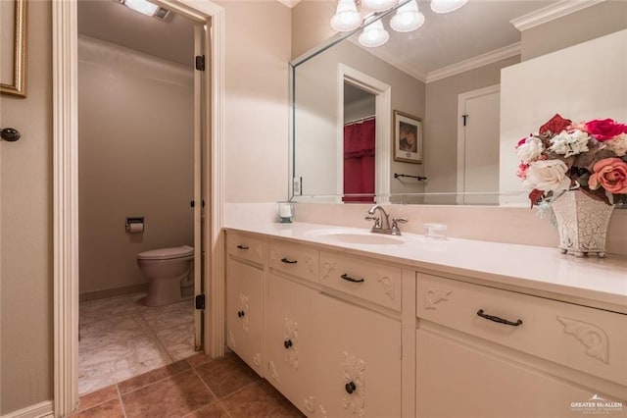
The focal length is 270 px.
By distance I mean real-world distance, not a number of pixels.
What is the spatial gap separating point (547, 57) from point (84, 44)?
3350 mm

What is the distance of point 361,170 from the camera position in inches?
65.7

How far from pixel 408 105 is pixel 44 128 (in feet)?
5.47

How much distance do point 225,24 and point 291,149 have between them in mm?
861

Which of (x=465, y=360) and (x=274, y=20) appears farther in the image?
(x=274, y=20)

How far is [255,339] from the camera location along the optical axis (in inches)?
54.9

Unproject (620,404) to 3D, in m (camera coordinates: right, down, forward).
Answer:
(0.55, 0.35, 0.49)

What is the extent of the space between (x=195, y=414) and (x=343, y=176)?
1442 mm

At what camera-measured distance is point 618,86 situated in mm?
849

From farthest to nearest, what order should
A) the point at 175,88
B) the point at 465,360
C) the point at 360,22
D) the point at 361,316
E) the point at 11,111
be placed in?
the point at 175,88, the point at 360,22, the point at 11,111, the point at 361,316, the point at 465,360

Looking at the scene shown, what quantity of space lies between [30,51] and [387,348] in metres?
1.78

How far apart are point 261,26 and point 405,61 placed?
104cm

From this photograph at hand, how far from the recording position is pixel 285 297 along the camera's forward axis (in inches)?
47.0

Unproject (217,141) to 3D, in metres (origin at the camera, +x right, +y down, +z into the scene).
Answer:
(-0.58, -0.40, 1.63)

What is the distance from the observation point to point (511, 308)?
586 mm

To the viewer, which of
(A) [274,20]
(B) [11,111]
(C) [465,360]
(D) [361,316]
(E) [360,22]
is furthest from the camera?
(A) [274,20]

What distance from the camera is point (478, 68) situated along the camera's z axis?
1172mm

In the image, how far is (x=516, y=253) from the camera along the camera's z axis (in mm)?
833

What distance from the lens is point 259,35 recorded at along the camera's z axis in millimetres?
1842

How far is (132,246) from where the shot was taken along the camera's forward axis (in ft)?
8.80

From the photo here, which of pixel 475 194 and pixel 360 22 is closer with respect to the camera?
pixel 475 194

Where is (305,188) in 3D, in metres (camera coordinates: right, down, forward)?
(-0.06, -0.15, 1.99)
